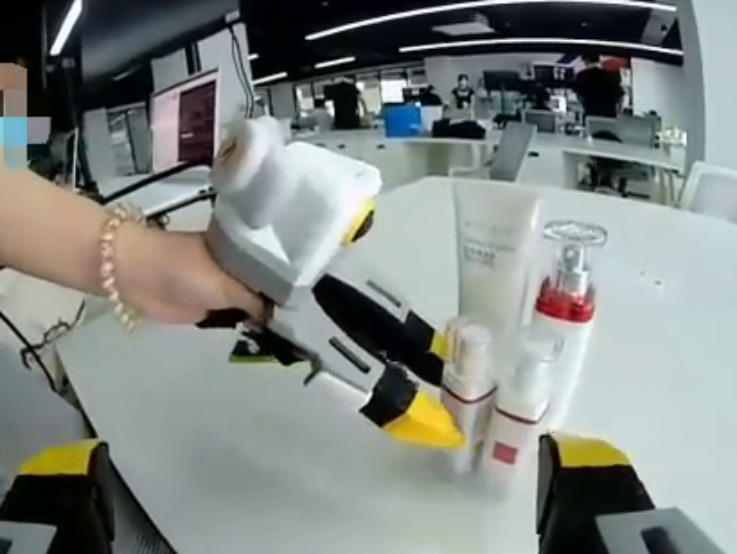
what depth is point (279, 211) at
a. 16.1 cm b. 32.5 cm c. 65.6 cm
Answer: a. 16.1 cm
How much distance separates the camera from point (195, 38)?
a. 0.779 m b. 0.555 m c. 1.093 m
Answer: b. 0.555 m
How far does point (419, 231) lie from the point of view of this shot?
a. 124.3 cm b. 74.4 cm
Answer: b. 74.4 cm
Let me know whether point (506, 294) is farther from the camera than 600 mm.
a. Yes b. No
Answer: b. No
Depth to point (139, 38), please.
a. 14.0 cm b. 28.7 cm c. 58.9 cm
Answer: c. 58.9 cm
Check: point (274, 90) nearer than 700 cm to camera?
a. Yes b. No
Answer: a. Yes
